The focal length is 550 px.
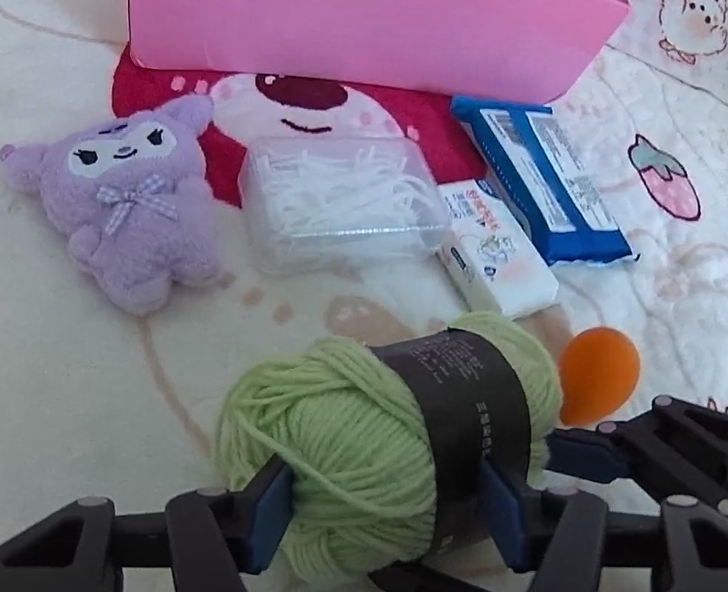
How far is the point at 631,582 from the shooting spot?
0.643ft

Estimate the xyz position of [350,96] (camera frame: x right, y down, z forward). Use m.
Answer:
(-0.008, -0.120, 0.315)

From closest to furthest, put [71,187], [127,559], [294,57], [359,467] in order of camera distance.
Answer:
[127,559] → [359,467] → [71,187] → [294,57]

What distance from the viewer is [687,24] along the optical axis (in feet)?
1.393

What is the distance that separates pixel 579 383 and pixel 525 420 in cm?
8.7

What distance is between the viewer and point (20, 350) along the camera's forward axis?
0.187 meters

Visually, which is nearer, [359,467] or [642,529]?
[642,529]

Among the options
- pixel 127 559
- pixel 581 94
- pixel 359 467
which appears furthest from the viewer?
pixel 581 94

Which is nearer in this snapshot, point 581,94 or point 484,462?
point 484,462

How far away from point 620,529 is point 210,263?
0.174 metres

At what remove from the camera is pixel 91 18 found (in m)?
0.296

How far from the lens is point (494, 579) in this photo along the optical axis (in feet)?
0.625

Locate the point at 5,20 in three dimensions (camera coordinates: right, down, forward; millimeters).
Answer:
(-242, -191, 279)

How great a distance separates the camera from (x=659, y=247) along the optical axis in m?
0.329

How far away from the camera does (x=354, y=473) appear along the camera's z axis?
0.447ft

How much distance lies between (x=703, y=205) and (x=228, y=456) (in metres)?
0.393

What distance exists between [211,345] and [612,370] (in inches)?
6.91

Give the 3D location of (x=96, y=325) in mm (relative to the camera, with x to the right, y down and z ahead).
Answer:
(-108, 10, 203)

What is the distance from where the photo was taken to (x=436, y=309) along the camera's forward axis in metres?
0.256

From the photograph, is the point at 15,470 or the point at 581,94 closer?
the point at 15,470

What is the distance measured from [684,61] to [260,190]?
0.471 metres

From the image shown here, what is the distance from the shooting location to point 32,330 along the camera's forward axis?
0.193 metres

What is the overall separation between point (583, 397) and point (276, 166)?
17.1cm
